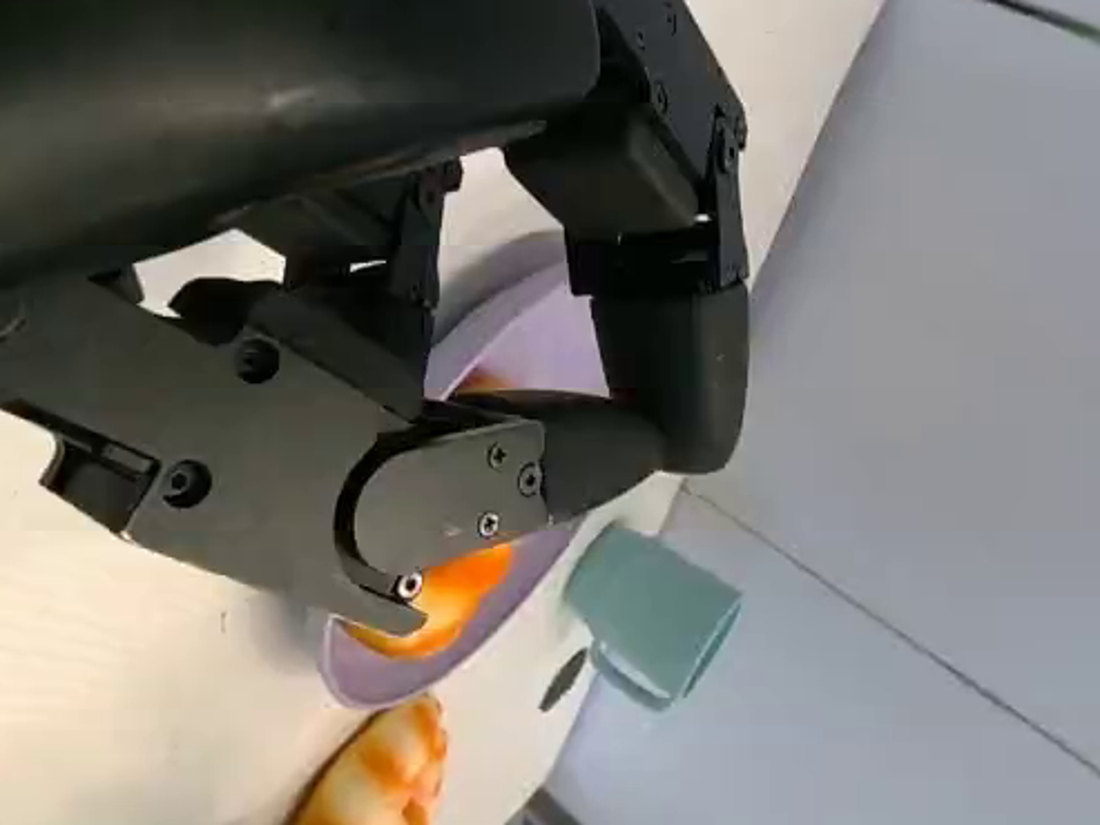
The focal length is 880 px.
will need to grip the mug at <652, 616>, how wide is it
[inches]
~3.9 inches
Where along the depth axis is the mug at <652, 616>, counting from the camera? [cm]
~52.3 centimetres
